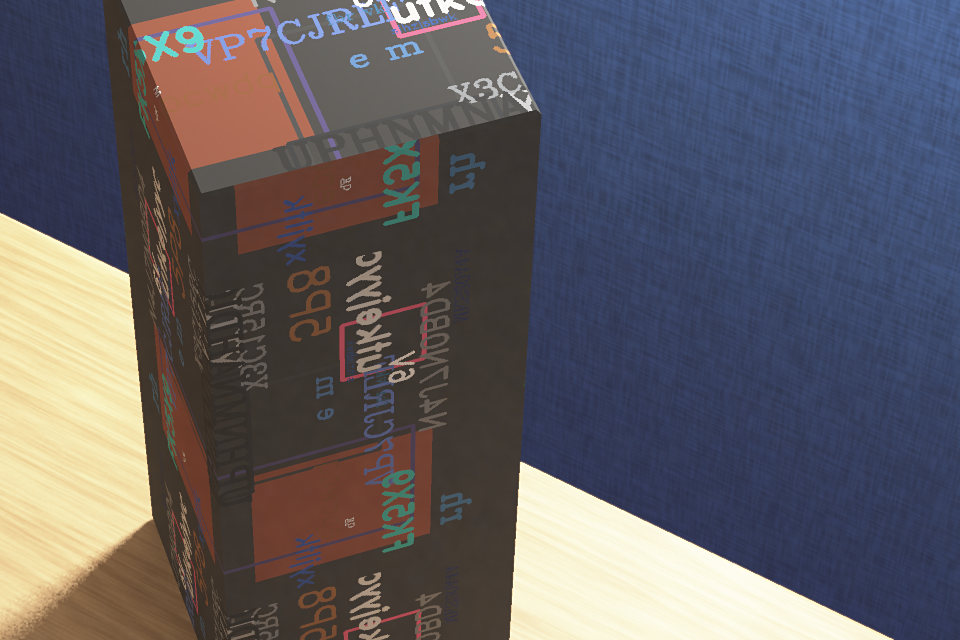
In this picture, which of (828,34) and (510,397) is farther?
(828,34)

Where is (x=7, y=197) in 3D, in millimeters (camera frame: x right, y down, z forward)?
(-234, -61, 1500)

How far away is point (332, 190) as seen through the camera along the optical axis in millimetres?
602

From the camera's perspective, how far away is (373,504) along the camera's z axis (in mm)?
687

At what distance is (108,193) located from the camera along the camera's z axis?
4.757 feet

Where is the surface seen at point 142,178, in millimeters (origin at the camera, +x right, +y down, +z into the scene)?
(-73, -30, 652)

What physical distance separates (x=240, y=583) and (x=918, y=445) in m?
0.62

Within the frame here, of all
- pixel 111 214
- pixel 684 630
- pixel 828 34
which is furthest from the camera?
pixel 111 214

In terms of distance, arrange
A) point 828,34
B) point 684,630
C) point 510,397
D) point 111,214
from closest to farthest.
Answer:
point 510,397 < point 684,630 < point 828,34 < point 111,214

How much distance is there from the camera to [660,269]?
127.0cm

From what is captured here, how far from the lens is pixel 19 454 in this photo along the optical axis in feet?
2.61

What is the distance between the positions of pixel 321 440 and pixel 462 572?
0.245ft

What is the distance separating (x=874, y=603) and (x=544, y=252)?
22.0cm

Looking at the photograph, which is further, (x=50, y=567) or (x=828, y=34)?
(x=828, y=34)

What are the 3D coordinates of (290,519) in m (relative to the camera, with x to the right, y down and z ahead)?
(-0.043, 0.045, 0.680)

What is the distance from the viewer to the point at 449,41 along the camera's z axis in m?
0.62

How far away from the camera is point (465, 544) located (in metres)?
0.71

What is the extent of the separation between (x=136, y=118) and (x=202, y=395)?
0.200ft

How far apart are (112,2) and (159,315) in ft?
0.27

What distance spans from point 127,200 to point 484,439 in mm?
97

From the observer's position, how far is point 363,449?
0.67 metres

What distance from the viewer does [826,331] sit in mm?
1241

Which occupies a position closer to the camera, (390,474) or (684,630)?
(390,474)
